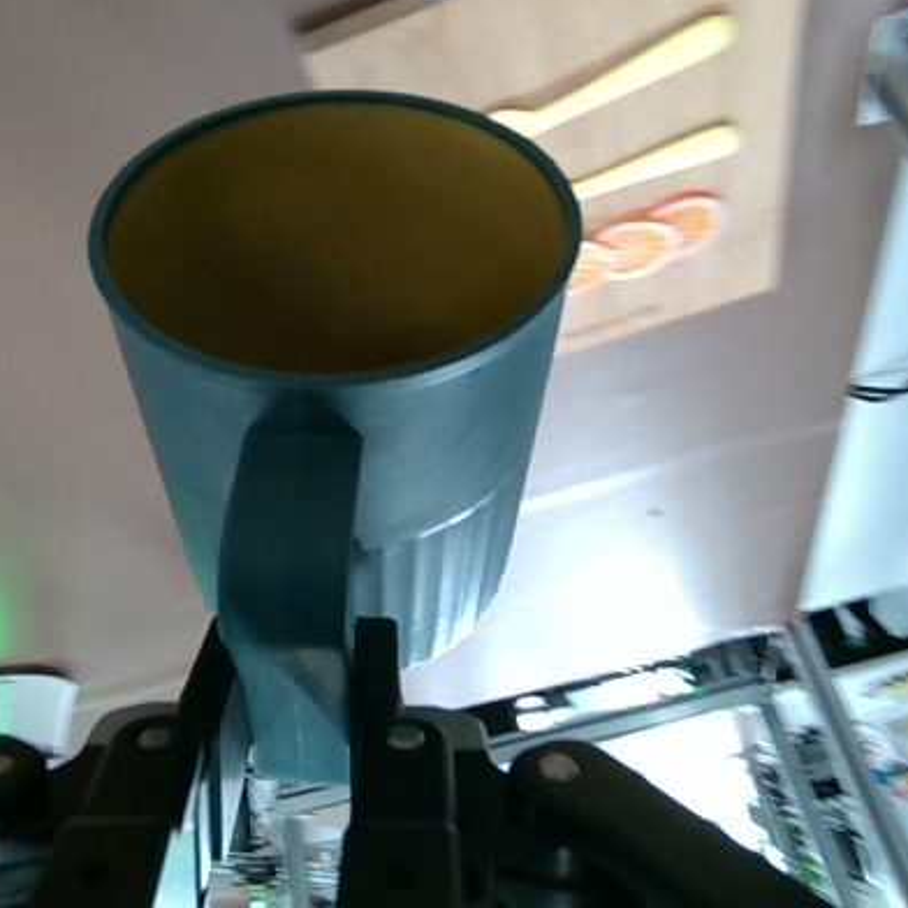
Input: Jaw opening for the cup? [centimetres]
Output: 7 centimeters
Input: How far is the cup from me, looking through this camera? [centimetres]
Output: 18 centimeters
Input: Tell me the actual length of the cup. [centimetres]
Output: 11 centimeters
